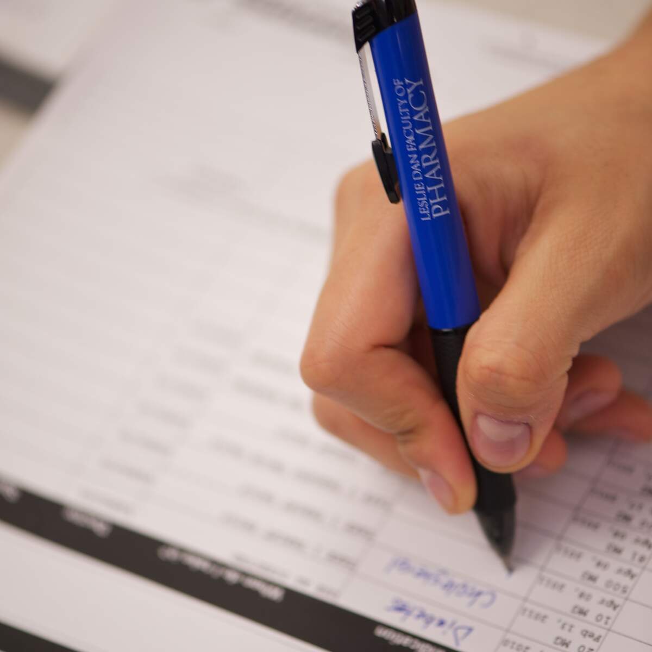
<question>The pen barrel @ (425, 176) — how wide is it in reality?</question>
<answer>1.0 centimetres</answer>
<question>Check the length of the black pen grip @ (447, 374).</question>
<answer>4.2 centimetres</answer>
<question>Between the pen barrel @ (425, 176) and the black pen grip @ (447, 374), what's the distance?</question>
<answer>4.6 centimetres</answer>
